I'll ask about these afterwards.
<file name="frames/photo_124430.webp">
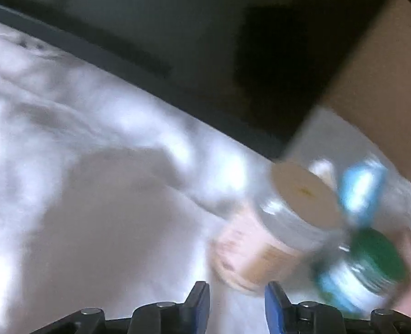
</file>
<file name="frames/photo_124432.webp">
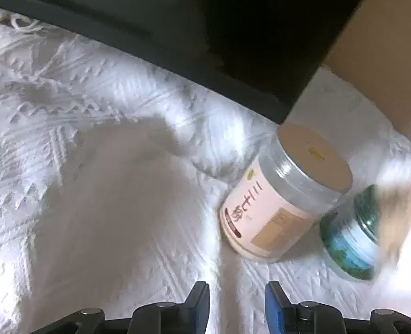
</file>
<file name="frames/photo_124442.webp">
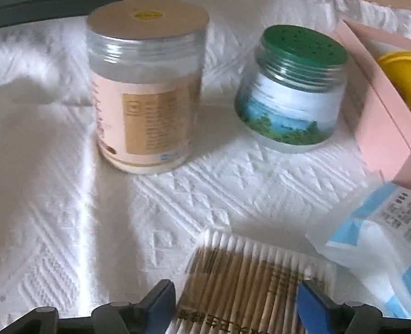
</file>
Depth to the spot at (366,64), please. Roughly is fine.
I'd estimate 269 mm.
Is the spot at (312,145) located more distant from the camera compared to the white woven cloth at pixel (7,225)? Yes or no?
yes
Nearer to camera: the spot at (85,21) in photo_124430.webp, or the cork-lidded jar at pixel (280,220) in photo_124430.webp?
The cork-lidded jar at pixel (280,220) in photo_124430.webp is closer.
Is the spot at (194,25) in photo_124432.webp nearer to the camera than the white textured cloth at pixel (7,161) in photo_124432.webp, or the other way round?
The white textured cloth at pixel (7,161) in photo_124432.webp is the nearer one.
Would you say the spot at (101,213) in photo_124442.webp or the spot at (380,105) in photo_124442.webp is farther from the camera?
The spot at (380,105) in photo_124442.webp is the more distant one.
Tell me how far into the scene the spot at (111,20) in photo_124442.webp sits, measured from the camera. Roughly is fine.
Depth: 187 mm.
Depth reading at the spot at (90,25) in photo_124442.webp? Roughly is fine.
181 mm from the camera.
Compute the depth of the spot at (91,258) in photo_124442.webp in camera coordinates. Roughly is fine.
The camera is 183 mm from the spot at (91,258) in photo_124442.webp.
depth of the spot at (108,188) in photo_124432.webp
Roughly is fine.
Roughly 259 mm from the viewpoint.
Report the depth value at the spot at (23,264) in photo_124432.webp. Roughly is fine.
About 171 mm from the camera.
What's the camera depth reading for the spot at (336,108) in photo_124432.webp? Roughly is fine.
Somewhere near 389 mm.
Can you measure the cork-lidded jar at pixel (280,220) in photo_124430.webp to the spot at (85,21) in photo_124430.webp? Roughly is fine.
~246 mm
